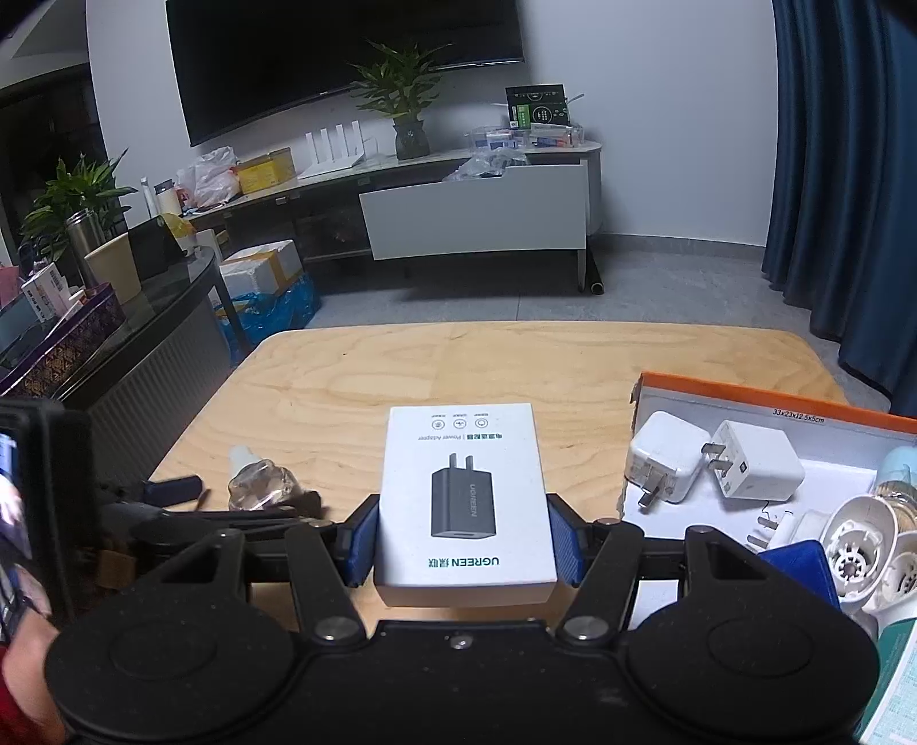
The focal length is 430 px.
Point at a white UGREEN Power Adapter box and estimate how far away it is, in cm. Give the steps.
Location: (463, 498)
Opposite edges: (380, 508), (546, 503)
Size in the image = sqrt((546 - 380)**2 + (508 - 503)**2) = 166 px
Actual size ~ 5.1 cm
Depth = focal length * actual size / size in the image = 430 * 5.1 / 166 = 13.2 cm
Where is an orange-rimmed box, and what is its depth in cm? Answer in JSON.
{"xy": [768, 395], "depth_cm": 21.0}
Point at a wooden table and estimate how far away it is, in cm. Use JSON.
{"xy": [458, 367], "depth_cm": 36.1}
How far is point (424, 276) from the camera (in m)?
1.514
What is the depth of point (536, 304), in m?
1.264
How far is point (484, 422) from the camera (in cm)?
15.3
